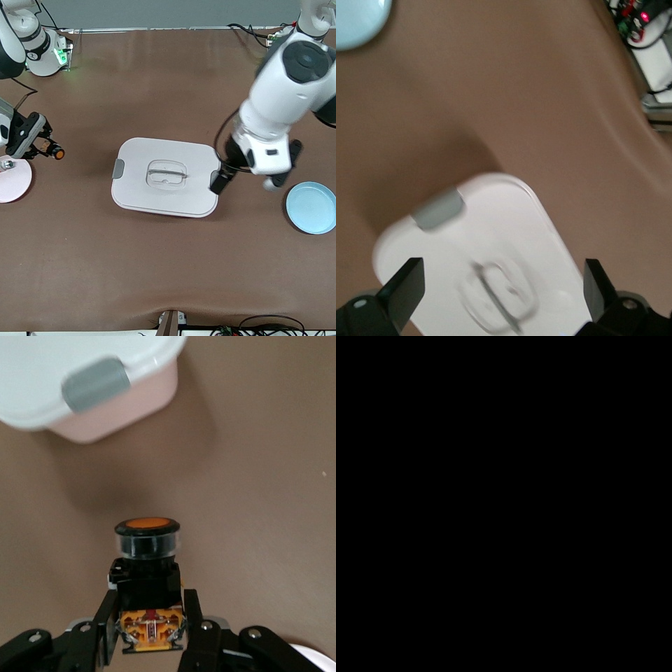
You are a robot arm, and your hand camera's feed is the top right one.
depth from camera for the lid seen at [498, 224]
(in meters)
0.372 meters
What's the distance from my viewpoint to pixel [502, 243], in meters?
0.379 meters
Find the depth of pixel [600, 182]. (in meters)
0.549 meters
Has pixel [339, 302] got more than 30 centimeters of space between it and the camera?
yes
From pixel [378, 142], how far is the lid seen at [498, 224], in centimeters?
25.9 centimeters
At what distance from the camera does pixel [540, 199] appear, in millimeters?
537 millimeters
